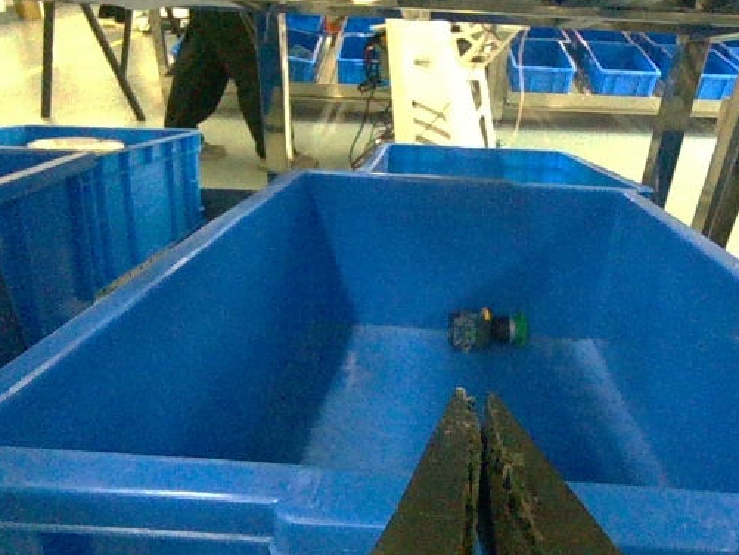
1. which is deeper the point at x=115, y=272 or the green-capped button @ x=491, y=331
the point at x=115, y=272
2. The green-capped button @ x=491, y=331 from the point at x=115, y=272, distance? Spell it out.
forty-seven centimetres
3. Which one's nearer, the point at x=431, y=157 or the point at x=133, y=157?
the point at x=133, y=157
